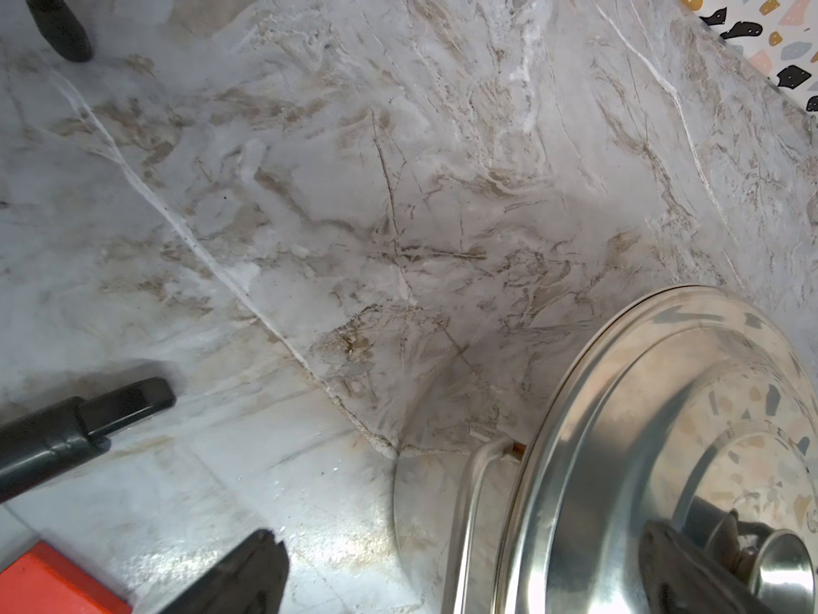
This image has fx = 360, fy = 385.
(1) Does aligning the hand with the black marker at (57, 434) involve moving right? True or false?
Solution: false
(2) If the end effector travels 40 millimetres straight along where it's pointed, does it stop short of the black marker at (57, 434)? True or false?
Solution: true
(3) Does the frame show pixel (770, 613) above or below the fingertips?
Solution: below
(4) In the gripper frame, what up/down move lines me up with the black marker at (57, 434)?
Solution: down: 31 millimetres
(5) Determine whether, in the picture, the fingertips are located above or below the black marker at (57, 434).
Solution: below
